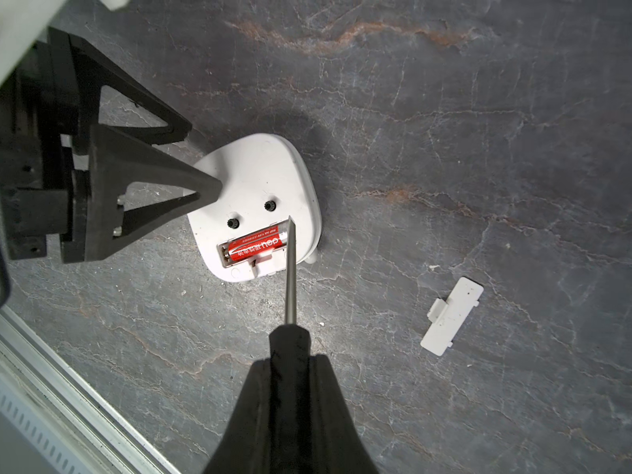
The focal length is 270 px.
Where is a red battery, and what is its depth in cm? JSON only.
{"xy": [268, 239], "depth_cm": 19.1}
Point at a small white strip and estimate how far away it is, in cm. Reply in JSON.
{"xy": [448, 313], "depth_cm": 19.4}
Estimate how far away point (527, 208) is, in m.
0.177
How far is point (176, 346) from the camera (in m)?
0.258
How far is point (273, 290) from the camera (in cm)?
22.6
